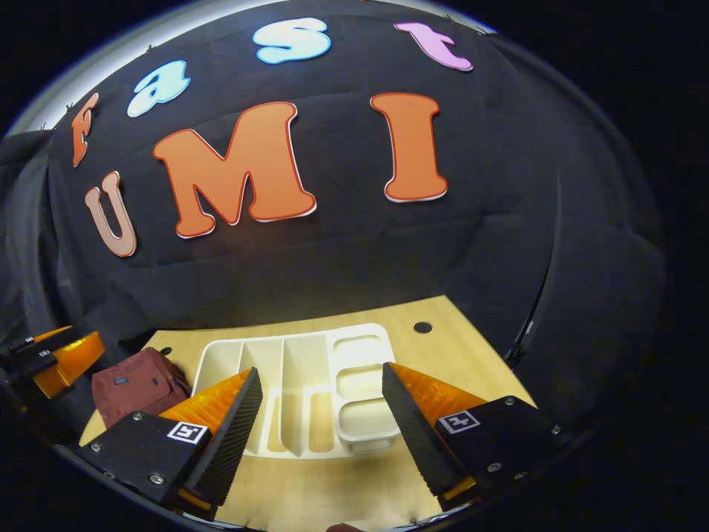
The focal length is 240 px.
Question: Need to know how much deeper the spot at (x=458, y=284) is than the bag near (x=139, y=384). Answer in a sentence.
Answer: I'd say 391 mm.

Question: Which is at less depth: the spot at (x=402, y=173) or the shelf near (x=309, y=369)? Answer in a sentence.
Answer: The shelf near (x=309, y=369) is closer.

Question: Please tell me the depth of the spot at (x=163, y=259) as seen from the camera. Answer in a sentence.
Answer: I'd say 494 mm.

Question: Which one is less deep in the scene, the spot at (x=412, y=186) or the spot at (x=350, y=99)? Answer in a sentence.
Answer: The spot at (x=350, y=99) is nearer the lens.

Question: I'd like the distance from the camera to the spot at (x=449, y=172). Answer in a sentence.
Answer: It's 503 mm away.

